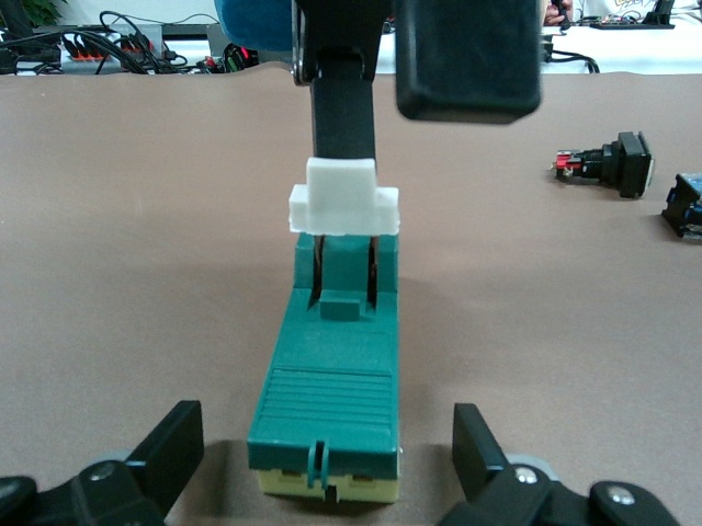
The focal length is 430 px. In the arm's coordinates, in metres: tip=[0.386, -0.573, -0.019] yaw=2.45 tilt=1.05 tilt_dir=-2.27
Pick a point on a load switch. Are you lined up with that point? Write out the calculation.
Load switch: at (329, 373)
Where the gripper would land, going straight down: (327, 428)
Offset right in the image ≈ 0.003 m
Offset up in the image ≈ -0.007 m (as if seen from straight overhead; perspective puts the point's pixel above the landing spot)
Image right, in the arm's axes = (cos(yaw), sin(yaw)) = (cos(2.45), sin(2.45)) = (-0.770, 0.638)
Image up, in the arm's axes = (-sin(yaw), cos(yaw)) = (-0.638, -0.770)
Move = offset right × image right + offset up × image up = 0.003 × (-0.770, 0.638) + (-0.007) × (-0.638, -0.770) = (0.002, 0.007) m
Goal = tip + move = (0.386, -0.573) + (0.002, 0.007) = (0.388, -0.566) m
Distance to move = √(0.002² + 0.007²) = 0.007 m
Lined up (within 0.02 m)? 0.007 < 0.02, so yes
